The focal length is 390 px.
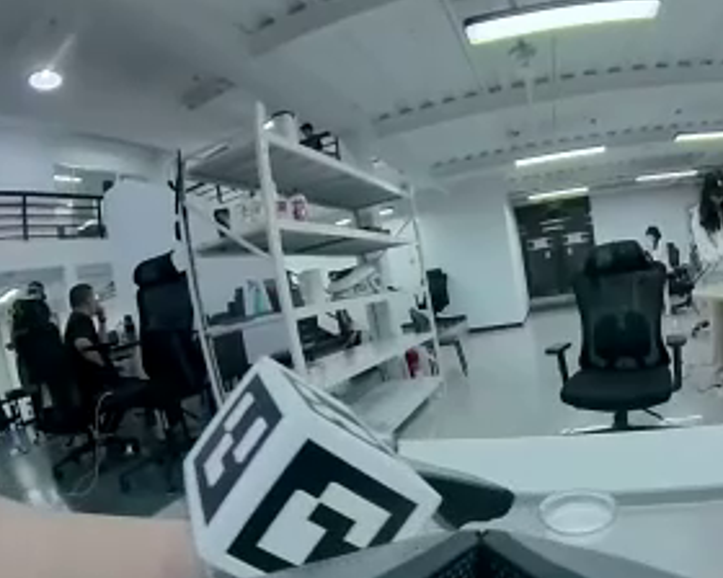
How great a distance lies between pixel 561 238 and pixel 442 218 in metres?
1.496

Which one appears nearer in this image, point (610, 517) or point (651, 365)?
point (610, 517)

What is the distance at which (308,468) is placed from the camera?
0.407ft

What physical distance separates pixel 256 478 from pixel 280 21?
103.24 inches

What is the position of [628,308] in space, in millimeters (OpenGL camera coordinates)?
(1162, -53, -1453)

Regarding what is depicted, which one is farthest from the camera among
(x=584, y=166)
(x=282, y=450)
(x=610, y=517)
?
(x=584, y=166)

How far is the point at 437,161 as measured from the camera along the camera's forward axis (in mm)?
4812

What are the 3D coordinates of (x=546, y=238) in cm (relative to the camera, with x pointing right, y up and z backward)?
(218.9, 67.7, -441.3)

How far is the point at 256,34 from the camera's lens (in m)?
2.240

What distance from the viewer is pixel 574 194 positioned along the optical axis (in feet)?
13.920

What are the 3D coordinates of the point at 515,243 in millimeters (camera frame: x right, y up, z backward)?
(1816, 594, -4511)

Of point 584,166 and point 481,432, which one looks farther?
point 584,166

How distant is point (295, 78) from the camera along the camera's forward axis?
2.729m

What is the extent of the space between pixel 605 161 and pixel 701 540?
504.1 cm

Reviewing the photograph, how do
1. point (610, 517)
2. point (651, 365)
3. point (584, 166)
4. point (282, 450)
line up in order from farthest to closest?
point (584, 166), point (651, 365), point (610, 517), point (282, 450)

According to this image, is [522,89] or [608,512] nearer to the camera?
[608,512]

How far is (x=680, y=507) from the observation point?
0.679ft

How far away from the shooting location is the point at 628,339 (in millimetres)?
1453

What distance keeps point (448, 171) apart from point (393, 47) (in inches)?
91.01

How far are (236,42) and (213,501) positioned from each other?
264.6 cm

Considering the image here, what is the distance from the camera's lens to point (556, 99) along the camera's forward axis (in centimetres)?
307.5

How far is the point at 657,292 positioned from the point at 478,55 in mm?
2286

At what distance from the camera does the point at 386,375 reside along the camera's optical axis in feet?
10.770
